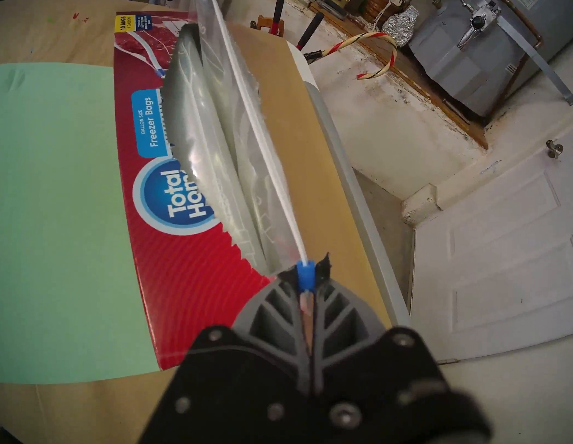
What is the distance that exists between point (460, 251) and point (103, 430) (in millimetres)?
1375

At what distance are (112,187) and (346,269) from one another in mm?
218

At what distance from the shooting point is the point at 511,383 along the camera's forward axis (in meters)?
0.62

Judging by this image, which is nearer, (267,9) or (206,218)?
(206,218)

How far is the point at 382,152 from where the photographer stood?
4.733ft

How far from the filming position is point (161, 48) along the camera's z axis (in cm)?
28.4

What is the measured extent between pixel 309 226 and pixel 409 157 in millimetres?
1371

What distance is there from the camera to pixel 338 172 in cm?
32.1

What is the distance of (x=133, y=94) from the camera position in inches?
9.56

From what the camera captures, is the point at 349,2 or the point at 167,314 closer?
the point at 167,314

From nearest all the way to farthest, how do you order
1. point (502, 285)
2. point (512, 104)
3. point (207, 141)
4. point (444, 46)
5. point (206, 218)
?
point (207, 141) → point (206, 218) → point (502, 285) → point (444, 46) → point (512, 104)

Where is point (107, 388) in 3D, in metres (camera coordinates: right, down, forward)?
(-0.112, 0.103, 0.149)

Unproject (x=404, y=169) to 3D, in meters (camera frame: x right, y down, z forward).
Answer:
(0.681, -0.306, 1.479)

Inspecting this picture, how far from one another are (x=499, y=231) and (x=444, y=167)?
518 mm

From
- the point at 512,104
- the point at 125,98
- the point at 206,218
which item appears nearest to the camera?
the point at 206,218

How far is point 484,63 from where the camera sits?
39.60 inches

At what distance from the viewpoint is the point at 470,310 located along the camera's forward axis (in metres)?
0.94

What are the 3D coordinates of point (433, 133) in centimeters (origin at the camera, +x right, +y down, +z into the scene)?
(74.7, -45.4, 126.1)

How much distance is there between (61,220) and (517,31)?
156.0cm

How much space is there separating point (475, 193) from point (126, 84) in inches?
59.20

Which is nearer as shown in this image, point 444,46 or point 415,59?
point 444,46

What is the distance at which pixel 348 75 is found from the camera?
1193 mm

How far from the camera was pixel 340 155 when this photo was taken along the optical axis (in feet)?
1.08
